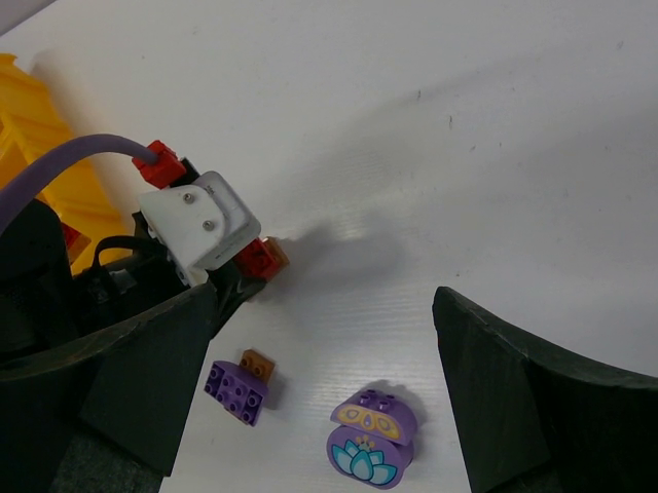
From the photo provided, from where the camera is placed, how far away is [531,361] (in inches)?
3.13

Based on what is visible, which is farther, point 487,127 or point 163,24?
point 163,24

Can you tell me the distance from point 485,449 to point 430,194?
0.252 m

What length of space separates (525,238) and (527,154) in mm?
63

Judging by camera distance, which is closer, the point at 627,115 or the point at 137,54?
the point at 627,115

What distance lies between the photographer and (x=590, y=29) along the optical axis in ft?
0.938

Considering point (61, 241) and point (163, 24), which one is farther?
point (163, 24)

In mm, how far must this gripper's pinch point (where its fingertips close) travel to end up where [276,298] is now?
243

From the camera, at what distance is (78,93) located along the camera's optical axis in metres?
0.529

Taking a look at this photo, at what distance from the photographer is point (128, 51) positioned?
492mm

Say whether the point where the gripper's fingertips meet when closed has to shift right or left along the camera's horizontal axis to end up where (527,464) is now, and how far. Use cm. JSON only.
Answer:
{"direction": "right", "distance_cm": 4.1}

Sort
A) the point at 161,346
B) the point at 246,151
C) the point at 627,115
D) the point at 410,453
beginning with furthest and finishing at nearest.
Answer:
the point at 246,151 > the point at 410,453 > the point at 627,115 > the point at 161,346

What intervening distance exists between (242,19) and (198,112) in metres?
0.107

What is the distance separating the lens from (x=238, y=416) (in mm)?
363

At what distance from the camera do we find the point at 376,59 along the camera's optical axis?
1.161 feet

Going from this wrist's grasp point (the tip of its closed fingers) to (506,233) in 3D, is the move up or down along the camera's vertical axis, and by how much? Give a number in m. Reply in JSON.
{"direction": "up", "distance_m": 0.026}

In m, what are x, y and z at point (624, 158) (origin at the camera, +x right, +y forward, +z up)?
(0.197, 0.273, 0.059)

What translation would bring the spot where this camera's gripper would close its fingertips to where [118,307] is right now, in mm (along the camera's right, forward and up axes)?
(-125, 91, -19)

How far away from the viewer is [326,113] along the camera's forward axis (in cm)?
37.2

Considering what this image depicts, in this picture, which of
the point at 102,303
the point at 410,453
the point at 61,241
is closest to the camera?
the point at 61,241

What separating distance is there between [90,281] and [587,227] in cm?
32.7

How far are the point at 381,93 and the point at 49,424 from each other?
33.8cm

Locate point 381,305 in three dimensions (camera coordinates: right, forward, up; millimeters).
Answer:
(38, 340, -52)

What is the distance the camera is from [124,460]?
0.089 m

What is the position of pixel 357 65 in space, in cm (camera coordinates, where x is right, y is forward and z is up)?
(1.9, 36.1, 16.1)

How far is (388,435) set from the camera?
0.300 meters

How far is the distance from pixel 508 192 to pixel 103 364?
291mm
